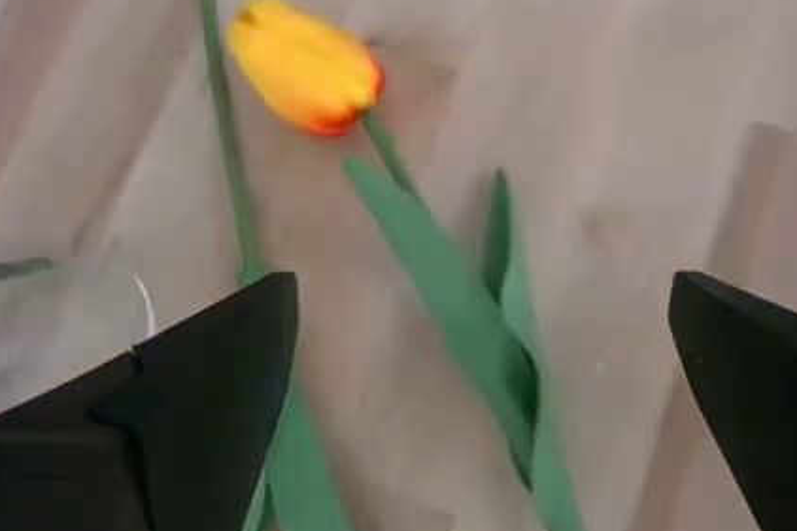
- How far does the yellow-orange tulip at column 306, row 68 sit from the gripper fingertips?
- 98 mm
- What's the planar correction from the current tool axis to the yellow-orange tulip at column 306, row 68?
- left by 49 mm and up by 29 mm
